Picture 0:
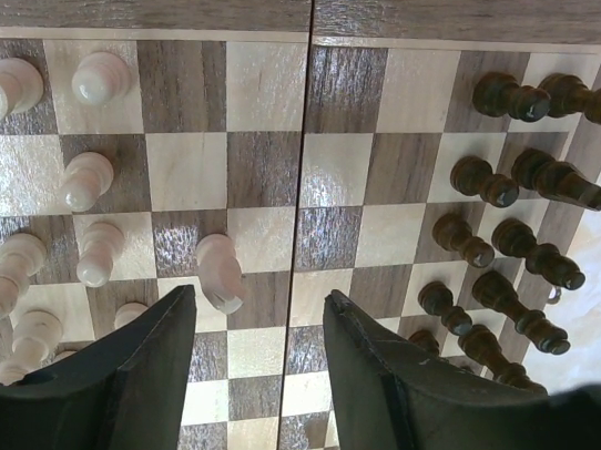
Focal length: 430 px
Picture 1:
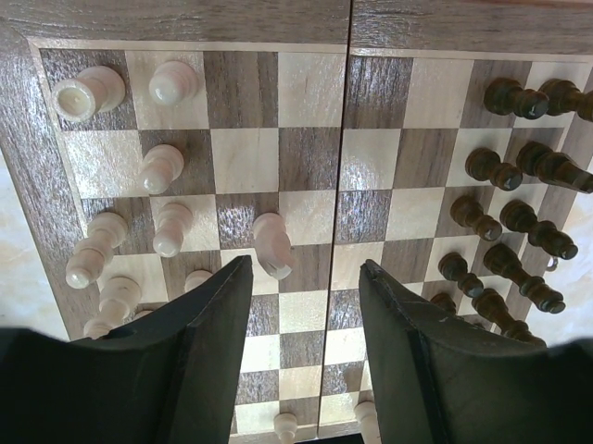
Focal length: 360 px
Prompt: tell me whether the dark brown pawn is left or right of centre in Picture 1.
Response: Right.

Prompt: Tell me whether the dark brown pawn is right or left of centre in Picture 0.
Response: Right.

